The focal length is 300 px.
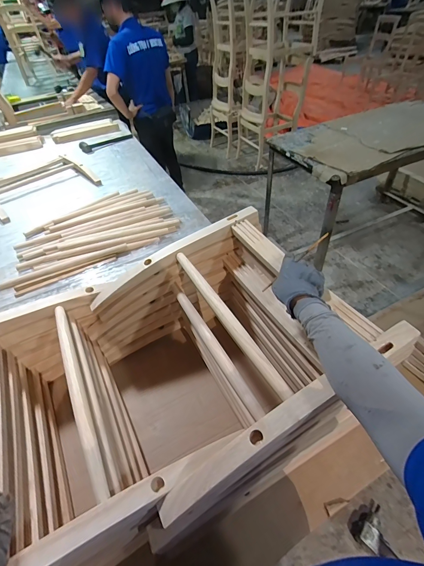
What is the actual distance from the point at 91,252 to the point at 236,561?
88.4 cm

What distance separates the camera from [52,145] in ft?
6.492

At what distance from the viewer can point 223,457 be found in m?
0.415

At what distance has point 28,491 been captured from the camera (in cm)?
53.7

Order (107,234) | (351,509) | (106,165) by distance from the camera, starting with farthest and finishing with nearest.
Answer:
(106,165)
(351,509)
(107,234)

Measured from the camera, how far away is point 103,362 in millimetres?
746

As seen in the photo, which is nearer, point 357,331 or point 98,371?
point 357,331

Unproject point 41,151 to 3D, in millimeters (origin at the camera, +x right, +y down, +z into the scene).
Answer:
(-1126, -874, 1939)

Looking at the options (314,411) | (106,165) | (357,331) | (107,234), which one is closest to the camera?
(314,411)

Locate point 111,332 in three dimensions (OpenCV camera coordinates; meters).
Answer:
(-0.252, 0.123, 0.756)

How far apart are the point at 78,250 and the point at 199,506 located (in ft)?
2.794

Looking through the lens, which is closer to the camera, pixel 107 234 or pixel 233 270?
pixel 233 270

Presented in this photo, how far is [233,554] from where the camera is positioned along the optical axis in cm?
55.4

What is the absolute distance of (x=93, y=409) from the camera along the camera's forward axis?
0.529 m

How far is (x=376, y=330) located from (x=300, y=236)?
6.614 feet

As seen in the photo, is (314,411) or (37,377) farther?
(37,377)

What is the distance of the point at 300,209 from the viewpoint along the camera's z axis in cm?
271.4

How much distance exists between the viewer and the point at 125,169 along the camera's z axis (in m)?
1.636

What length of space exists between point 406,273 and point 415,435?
2.155 meters

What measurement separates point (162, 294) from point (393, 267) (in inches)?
77.90

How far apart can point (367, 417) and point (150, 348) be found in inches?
24.12

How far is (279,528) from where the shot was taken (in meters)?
0.586

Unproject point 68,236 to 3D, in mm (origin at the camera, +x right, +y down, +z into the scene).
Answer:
(-519, -170, 1075)
